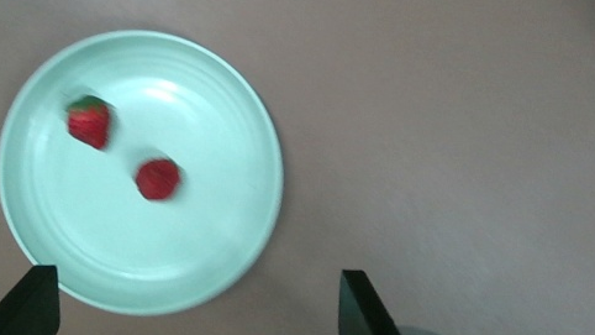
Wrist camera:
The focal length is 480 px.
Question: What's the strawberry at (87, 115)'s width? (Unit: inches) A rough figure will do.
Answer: 1

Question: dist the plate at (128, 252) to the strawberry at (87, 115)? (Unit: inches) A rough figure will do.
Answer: 4

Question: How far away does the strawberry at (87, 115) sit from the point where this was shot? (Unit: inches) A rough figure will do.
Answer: 13

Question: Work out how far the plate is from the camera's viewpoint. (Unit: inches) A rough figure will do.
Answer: 14

